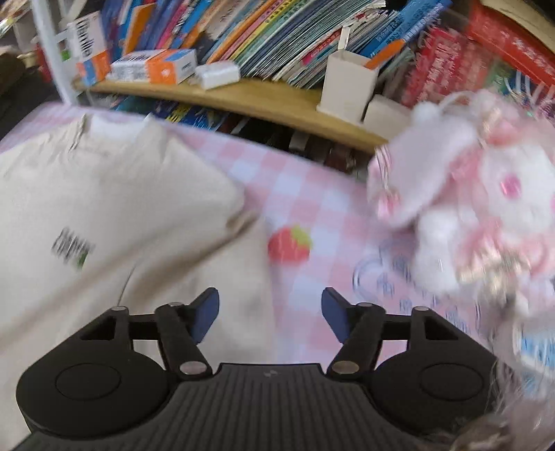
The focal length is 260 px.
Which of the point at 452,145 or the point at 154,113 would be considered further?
the point at 154,113

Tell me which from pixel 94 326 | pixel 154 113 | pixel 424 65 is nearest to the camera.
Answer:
pixel 94 326

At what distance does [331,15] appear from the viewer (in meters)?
0.21

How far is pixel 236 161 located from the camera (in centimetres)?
27.5

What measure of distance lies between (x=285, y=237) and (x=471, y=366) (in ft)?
0.62

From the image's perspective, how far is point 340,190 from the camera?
259mm

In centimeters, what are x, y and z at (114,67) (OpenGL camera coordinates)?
(-24.9, 27.5, -30.6)

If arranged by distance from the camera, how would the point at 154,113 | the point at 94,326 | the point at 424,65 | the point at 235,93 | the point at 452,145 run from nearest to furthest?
the point at 94,326
the point at 452,145
the point at 424,65
the point at 235,93
the point at 154,113

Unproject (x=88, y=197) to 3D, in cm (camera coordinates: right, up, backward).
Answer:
(-20.3, 4.3, -24.4)

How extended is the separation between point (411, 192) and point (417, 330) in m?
0.15

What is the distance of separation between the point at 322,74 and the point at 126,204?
27.5cm

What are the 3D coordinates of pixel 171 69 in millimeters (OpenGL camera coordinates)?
(-132, 230, -291)

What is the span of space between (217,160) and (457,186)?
9.30 inches

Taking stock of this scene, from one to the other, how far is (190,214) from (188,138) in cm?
11.9

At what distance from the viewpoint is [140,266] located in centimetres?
20.4

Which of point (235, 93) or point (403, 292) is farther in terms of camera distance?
point (235, 93)

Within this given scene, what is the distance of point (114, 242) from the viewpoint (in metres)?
0.22

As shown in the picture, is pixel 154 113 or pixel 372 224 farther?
pixel 154 113

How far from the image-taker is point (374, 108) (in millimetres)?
240

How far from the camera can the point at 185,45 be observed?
303 millimetres

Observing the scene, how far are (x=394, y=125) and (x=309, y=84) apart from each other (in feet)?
0.41

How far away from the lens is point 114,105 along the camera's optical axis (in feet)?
1.33

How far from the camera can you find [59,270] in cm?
19.6
